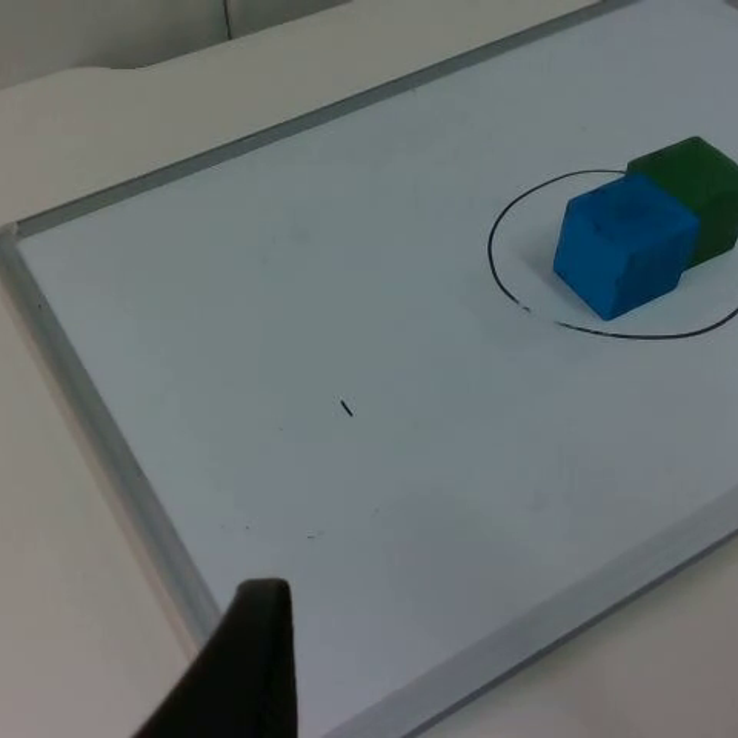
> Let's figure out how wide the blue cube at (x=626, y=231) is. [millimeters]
73 millimetres.
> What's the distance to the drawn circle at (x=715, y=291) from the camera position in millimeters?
526 millimetres.
